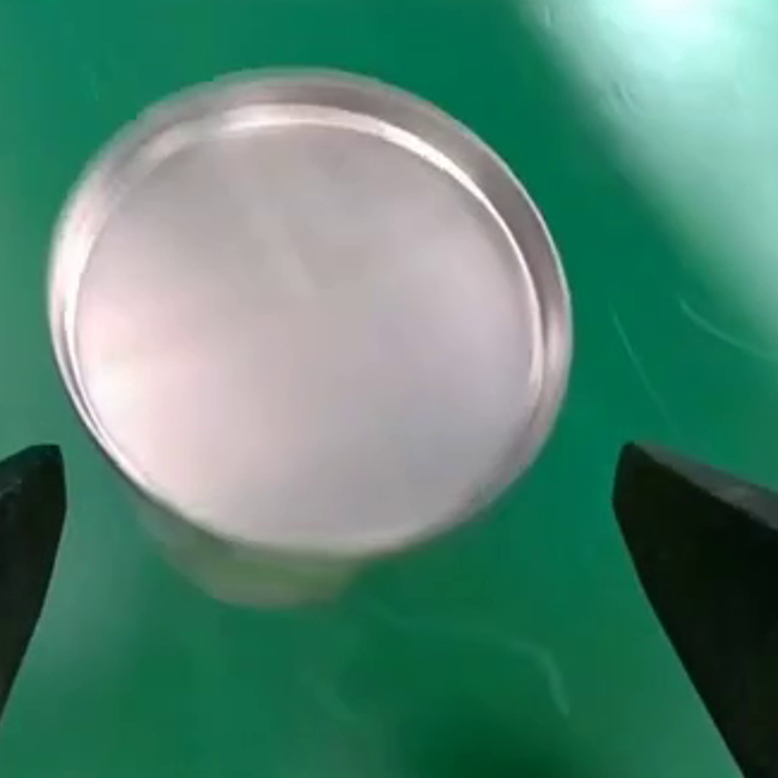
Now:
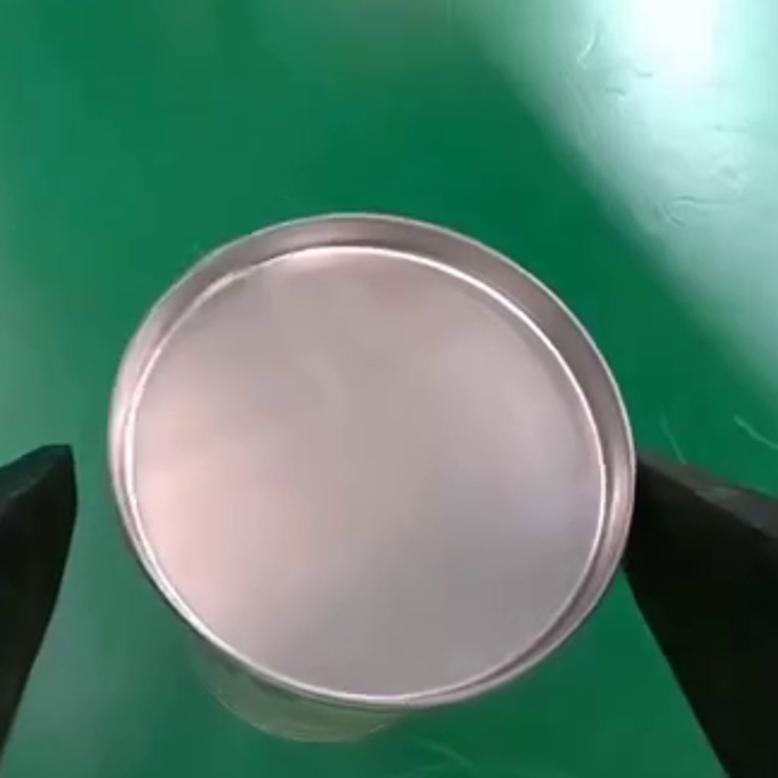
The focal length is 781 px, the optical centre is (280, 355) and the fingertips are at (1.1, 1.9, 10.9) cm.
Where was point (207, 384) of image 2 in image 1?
[156, 258]
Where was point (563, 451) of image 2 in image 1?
[502, 319]
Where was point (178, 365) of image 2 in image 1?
[125, 234]
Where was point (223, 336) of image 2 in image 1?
[174, 205]
